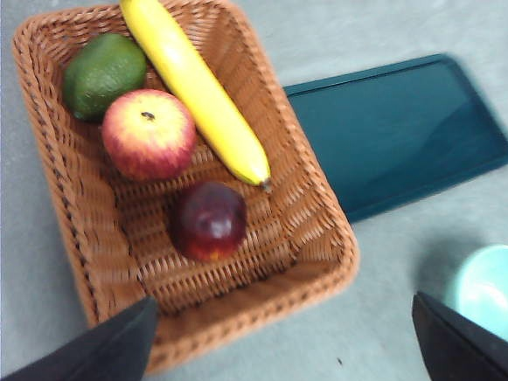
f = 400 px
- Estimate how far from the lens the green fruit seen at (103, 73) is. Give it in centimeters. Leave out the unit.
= 31.3
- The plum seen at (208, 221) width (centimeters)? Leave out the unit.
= 5.6
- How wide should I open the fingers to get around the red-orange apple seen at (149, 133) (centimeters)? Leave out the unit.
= 6.8
